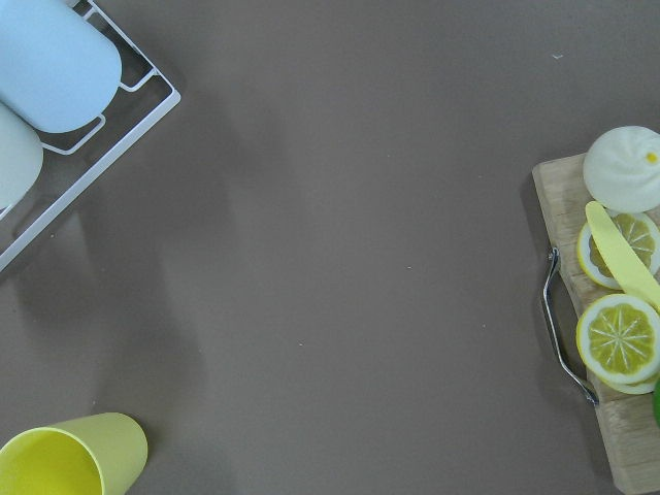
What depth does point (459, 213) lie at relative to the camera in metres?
0.365

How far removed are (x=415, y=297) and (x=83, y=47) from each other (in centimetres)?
27.3

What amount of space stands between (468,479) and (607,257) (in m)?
0.185

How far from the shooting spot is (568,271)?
34.0 cm

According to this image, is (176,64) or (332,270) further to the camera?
(176,64)

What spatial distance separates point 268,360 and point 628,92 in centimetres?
34.2

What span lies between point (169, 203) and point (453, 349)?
24.7 centimetres

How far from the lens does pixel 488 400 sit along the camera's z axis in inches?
13.73

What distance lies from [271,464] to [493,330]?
7.55 inches

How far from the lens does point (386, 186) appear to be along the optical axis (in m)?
0.371

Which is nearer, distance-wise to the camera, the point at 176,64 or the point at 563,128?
the point at 563,128

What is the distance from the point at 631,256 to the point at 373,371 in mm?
197

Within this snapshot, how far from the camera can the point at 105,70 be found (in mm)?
298

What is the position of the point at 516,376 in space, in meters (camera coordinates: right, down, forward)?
(0.135, 0.092, 0.349)

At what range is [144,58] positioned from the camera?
0.396m

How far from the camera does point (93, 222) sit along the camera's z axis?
38.7 centimetres

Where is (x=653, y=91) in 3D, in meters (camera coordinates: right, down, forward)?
(0.246, -0.121, 0.363)

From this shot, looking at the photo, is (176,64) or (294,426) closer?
(294,426)

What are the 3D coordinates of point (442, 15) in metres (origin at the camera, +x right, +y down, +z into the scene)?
(0.090, -0.187, 0.382)

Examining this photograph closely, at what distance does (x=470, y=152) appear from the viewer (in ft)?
1.211

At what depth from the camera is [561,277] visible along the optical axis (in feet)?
1.157
